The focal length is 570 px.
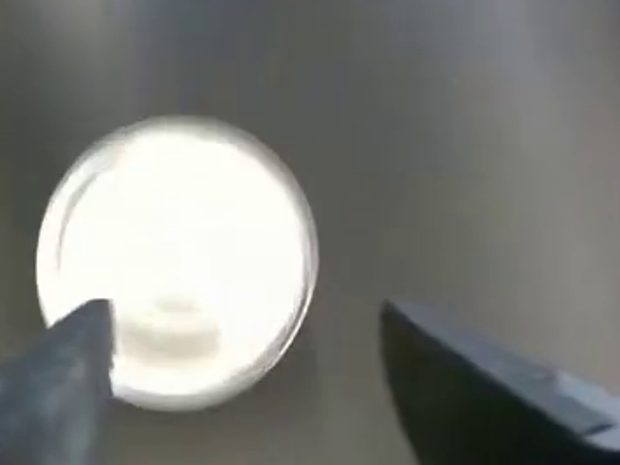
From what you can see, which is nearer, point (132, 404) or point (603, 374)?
point (132, 404)

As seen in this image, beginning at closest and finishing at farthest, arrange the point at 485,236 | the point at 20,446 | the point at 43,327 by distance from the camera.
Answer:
the point at 20,446 → the point at 43,327 → the point at 485,236

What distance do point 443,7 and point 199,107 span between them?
11.2 cm

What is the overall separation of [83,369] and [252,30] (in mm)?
181

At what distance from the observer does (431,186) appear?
0.770 ft

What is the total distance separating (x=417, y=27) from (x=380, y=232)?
0.289ft

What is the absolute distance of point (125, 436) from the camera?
0.19 metres

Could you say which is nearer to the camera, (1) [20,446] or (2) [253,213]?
(1) [20,446]

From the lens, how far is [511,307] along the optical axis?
0.23 m

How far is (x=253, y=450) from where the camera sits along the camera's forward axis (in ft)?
0.66

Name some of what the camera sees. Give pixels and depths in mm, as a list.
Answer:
- tin (176, 262): 201 mm

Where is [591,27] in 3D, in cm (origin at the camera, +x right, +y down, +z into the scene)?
(11.7, -8.7, 26.6)

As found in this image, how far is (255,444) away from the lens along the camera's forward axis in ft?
0.66

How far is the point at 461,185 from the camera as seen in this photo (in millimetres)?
238

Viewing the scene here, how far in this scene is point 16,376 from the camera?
0.223 feet

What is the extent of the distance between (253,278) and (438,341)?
0.409ft

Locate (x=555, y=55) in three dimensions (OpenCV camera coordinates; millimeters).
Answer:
(100, -74, 260)

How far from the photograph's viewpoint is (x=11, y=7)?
8.02 inches
